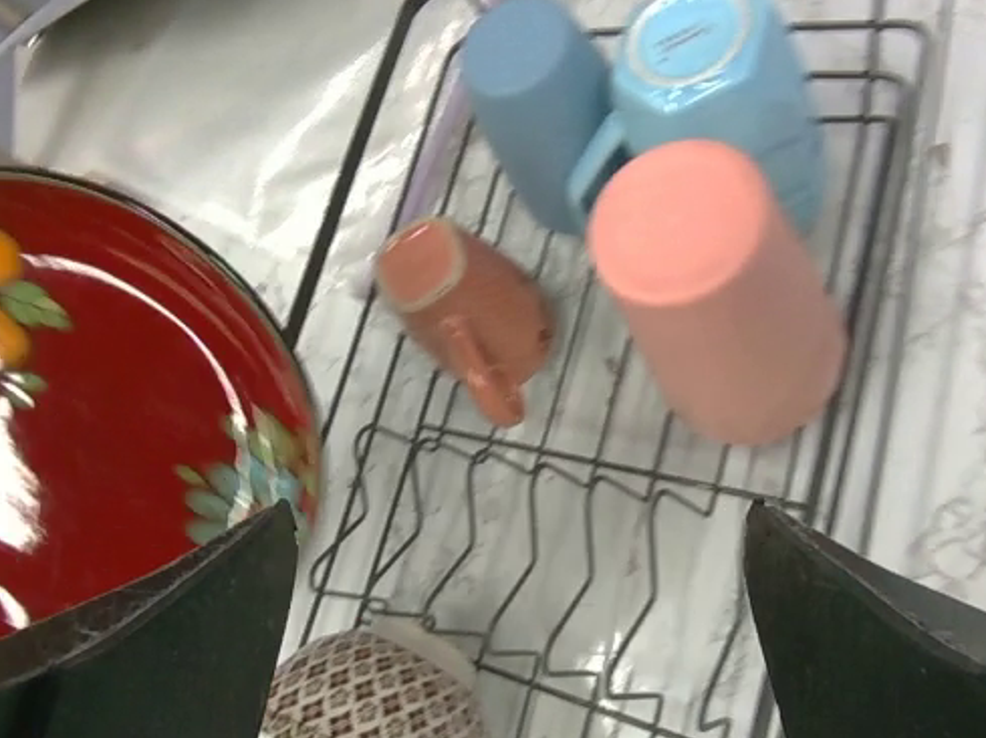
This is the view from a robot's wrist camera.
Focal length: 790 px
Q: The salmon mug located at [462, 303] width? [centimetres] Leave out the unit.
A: 5.9
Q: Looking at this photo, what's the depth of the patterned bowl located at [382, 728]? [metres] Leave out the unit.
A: 0.291
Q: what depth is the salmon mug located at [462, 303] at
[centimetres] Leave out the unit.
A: 34.5
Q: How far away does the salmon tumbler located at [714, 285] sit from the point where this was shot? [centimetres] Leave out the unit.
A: 24.4
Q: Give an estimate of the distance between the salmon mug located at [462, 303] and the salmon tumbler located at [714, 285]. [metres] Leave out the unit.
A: 0.133
